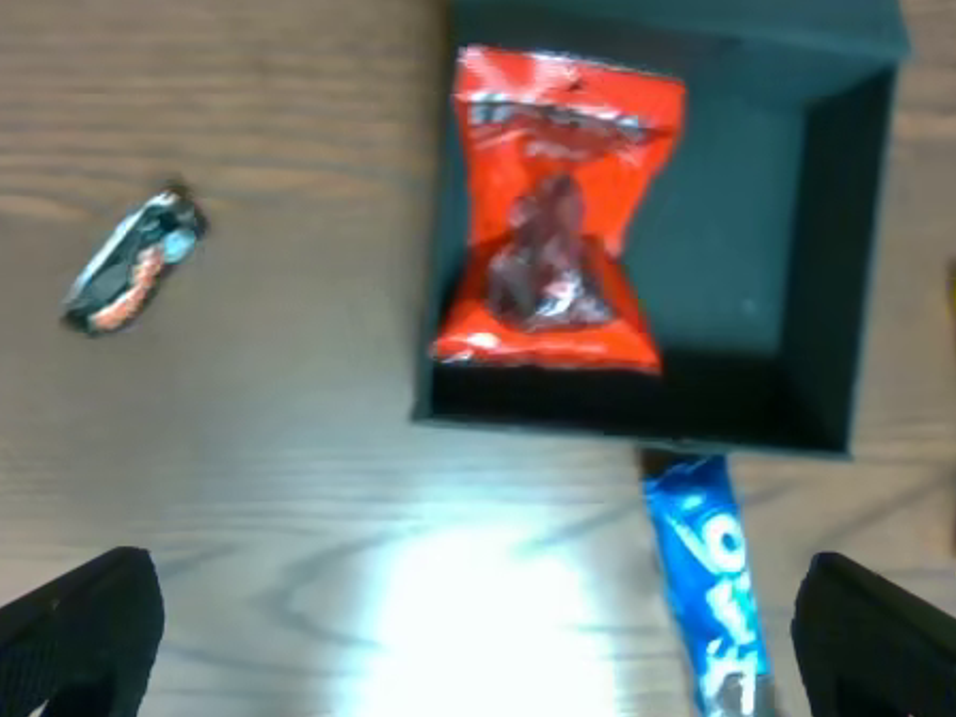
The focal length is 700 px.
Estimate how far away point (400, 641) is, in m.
0.383
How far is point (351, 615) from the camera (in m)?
0.380
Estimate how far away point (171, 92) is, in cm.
35.8
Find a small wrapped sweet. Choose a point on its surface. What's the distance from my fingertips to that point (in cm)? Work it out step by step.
Where the fingertips would meet: pixel (465, 587), depth ≈ 9.5 cm
Small wrapped sweet: pixel (135, 261), depth ≈ 33.9 cm
Ahead = object depth - fingertip depth = 33.9 - 9.5 = 24.4 cm
Right of the fingertips ≈ -16.5 cm
Down from the fingertips ≈ -7.3 cm
Total distance = √(ahead² + right² + down²) = √(24.4² + (-16.5)² + (-7.3)²) = 30.3 cm
